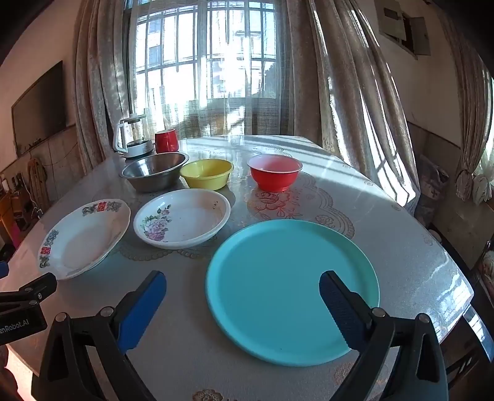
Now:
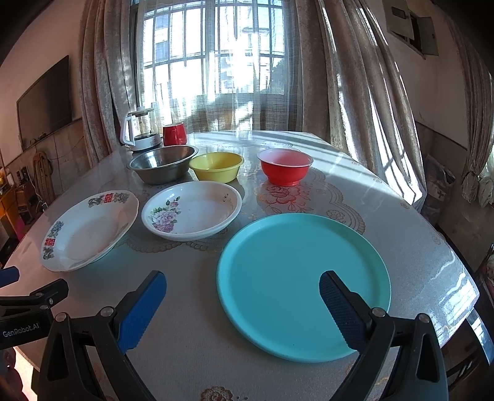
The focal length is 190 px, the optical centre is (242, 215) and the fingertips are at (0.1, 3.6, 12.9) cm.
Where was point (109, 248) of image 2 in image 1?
[103, 256]
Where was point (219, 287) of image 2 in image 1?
[209, 294]
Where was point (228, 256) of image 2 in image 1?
[218, 263]
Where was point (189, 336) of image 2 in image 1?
[181, 341]
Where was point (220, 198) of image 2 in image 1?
[210, 205]
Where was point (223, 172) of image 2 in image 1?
[213, 180]
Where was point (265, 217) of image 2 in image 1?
[254, 224]
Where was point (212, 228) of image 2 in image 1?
[202, 236]
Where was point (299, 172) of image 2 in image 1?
[288, 178]
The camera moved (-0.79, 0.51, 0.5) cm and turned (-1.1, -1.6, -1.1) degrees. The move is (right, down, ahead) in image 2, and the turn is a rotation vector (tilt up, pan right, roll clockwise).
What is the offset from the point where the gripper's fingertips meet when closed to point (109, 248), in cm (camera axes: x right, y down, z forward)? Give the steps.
In image 1: (103, 256)
Lens distortion: too large to triangulate
Depth by eye ~ 18.3 cm
Right of the camera ~ -15.9 cm
Down from the camera ~ 4.0 cm
Offset = (right, down, depth) - fingertips = (-15.9, 4.0, 18.3) - (0.1, 3.6, 12.9) = (-16.0, 0.4, 5.4) cm
If I closed now, would that point be between the fingertips? no
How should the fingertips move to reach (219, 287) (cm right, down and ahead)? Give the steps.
In image 1: (209, 294)
Lens distortion: small
With the camera's turn undone = (209, 294) rotated by (1.1, 1.6, 1.1) degrees = (213, 289)
Shift in x = 213 - 219 = -6 px, too small to triangulate
Depth by eye ~ 17.5 cm
Right of the camera ~ -2.2 cm
Down from the camera ~ 7.1 cm
Offset = (right, down, depth) - fingertips = (-2.2, 7.1, 17.5) - (0.1, 3.6, 12.9) = (-2.3, 3.5, 4.6) cm
If I closed now, would that point be between the fingertips? no
